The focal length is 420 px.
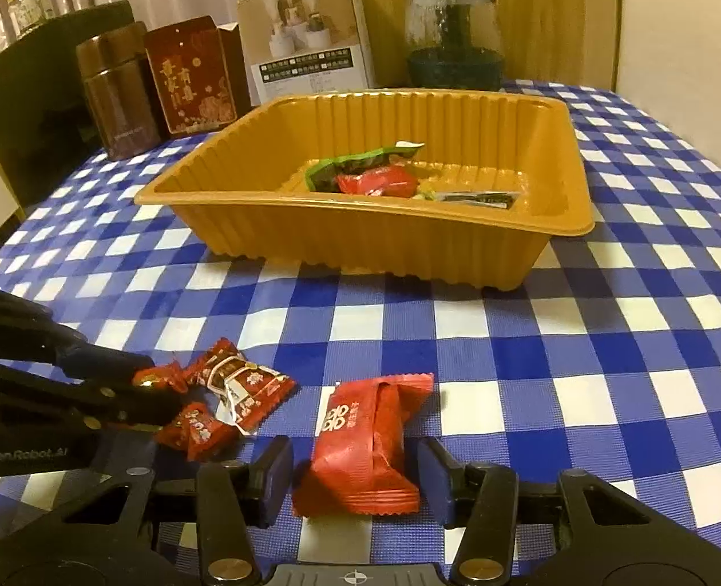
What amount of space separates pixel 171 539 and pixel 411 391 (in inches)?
4.70

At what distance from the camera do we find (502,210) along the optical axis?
0.599 ft

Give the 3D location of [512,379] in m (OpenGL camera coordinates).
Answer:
(0.071, -0.039, -0.189)

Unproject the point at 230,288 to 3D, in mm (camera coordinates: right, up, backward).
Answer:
(-85, 4, -273)

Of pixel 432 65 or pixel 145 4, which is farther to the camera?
pixel 145 4

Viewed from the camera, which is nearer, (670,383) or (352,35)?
(670,383)

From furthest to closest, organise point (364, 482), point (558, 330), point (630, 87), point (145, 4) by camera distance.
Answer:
point (145, 4) → point (630, 87) → point (558, 330) → point (364, 482)

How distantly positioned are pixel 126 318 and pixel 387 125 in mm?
269

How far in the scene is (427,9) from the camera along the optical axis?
0.424m

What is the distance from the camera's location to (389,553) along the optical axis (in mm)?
135

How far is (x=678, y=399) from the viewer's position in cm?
16.3

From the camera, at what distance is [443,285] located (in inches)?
9.61

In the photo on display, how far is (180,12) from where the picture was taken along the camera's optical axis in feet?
3.794

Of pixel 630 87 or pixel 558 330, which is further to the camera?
pixel 630 87

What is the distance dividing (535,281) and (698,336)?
107 millimetres

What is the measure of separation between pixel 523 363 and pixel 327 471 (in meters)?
0.113

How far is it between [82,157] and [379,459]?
901 mm

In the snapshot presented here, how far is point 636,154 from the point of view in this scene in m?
0.372

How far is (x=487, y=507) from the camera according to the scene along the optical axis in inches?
2.80

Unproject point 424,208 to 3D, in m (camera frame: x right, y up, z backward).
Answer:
(0.029, 0.039, -0.190)

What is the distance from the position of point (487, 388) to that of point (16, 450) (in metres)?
0.190

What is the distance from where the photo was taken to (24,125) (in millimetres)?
661

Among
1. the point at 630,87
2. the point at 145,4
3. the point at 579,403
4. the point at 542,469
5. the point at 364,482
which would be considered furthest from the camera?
the point at 145,4
